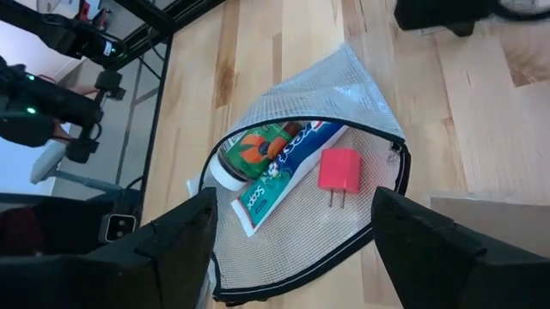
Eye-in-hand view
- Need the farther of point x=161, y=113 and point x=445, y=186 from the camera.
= point x=161, y=113
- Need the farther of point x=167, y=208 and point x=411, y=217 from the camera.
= point x=167, y=208
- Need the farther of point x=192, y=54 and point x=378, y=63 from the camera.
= point x=192, y=54
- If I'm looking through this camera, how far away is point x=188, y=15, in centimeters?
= 59.4
